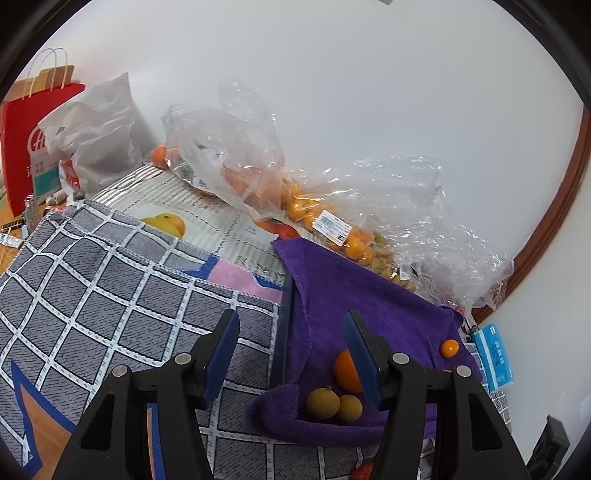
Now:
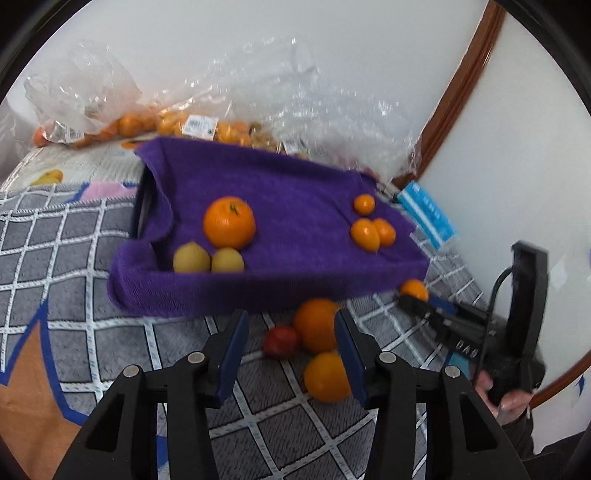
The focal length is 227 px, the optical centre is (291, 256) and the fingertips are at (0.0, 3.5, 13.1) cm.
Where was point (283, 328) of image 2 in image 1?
[369, 464]
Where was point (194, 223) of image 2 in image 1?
[323, 356]
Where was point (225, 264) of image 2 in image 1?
[349, 411]
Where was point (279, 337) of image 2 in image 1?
[365, 471]
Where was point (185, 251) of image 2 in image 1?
[321, 395]
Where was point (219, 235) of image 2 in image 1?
[347, 381]
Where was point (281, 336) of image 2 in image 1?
[366, 470]
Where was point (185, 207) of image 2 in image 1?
[316, 333]
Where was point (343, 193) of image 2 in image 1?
[436, 334]
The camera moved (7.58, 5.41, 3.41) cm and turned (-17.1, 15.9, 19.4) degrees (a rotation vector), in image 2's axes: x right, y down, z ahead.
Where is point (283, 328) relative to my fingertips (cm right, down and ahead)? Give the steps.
Match in image 1: (369, 464)
Lens distortion: too large to triangulate
Depth by eye ≈ 13.9 cm
Right of the camera = (x - centre x) · depth / focal length = (283 - 291) · 13.9 / 227 = -0.5 cm
Down from the camera = (y - centre y) · depth / focal length = (328 - 256) · 13.9 / 227 = 4.4 cm
From the fingertips = (right, down, depth) - fingertips = (-0.5, 4.4, 13.9) - (0.0, 3.5, 13.1) = (-0.5, 0.9, 0.8) cm
Would the fingertips close on that exact spot? maybe
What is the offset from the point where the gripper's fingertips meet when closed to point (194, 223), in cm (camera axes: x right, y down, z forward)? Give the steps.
Match in image 1: (323, 356)
Lens distortion: too large to triangulate
Depth by eye ≈ 18.5 cm
Right of the camera ≈ -8.6 cm
Down from the camera ≈ -2.9 cm
From the fingertips = (right, down, depth) - fingertips = (-8.6, -2.9, 18.5) - (0.0, 3.5, 13.1) = (-8.6, -6.4, 5.4) cm
Would the fingertips close on that exact spot? no
